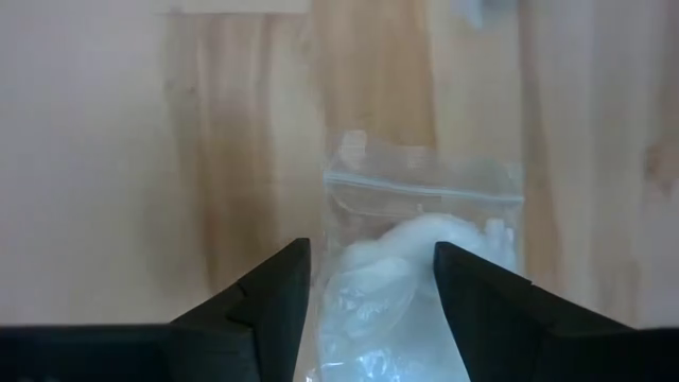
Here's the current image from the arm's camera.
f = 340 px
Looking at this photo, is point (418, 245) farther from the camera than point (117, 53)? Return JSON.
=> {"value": true}
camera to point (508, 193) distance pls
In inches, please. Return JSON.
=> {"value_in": 5.7}
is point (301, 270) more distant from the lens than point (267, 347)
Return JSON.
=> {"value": true}
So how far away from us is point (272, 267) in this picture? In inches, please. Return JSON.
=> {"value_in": 3.3}
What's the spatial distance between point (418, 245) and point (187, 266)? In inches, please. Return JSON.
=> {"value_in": 3.0}
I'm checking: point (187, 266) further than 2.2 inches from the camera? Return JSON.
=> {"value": true}
